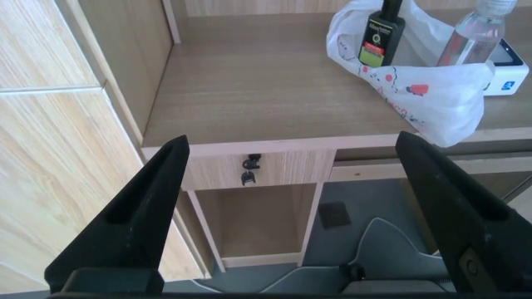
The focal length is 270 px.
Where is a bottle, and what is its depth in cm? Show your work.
Pixel: (479, 30)
Edge pixels: (458, 24), (498, 43)
Size in pixels = √((498 - 458)² + (43 - 24)²) = 44 px
Physical size ≈ 5.5 cm
Distance = focal length × physical size / size in pixels = 270 × 5.5 / 44 = 33.8 cm
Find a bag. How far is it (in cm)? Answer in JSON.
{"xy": [433, 95], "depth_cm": 39.4}
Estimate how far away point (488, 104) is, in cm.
49.8
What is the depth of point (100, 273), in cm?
6.6
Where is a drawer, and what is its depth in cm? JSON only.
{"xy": [300, 166], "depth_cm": 51.2}
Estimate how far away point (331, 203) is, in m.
1.144
